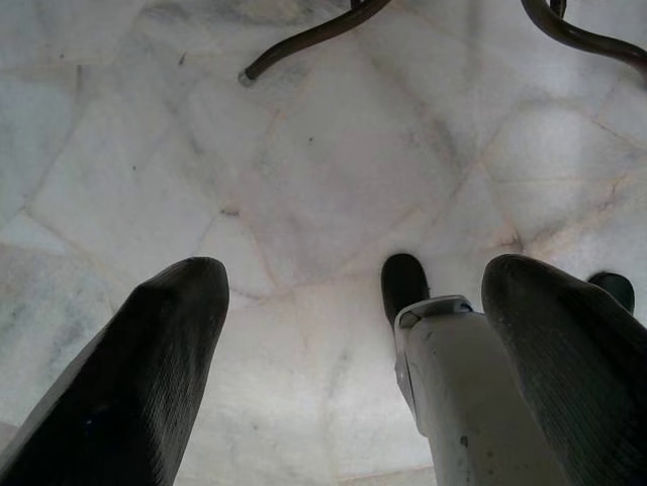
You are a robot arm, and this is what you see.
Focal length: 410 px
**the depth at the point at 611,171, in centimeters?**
Approx. 62.8 centimeters

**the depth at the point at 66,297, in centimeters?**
Approx. 73.3 centimeters

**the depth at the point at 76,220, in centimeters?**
Approx. 73.3 centimeters

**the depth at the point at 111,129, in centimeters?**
Approx. 72.9 centimeters

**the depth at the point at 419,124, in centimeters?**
Approx. 66.1 centimeters

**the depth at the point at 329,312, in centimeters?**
Approx. 67.0 centimeters

